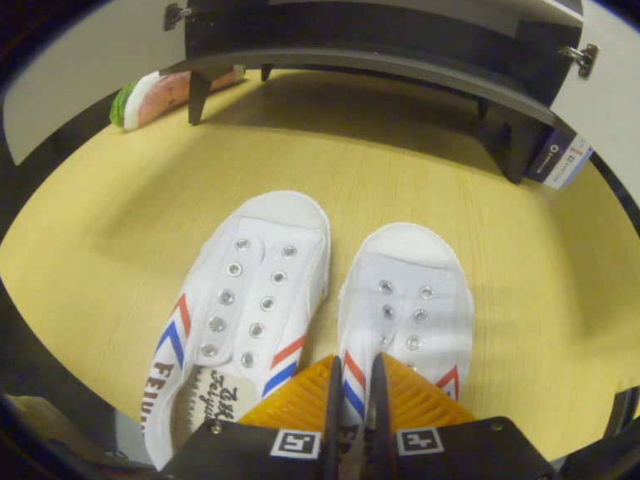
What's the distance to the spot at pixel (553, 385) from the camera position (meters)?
0.123 m

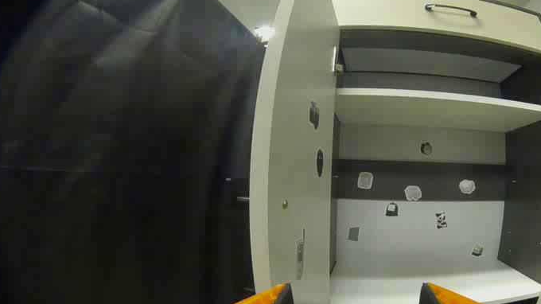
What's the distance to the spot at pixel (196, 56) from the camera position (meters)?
0.774 m

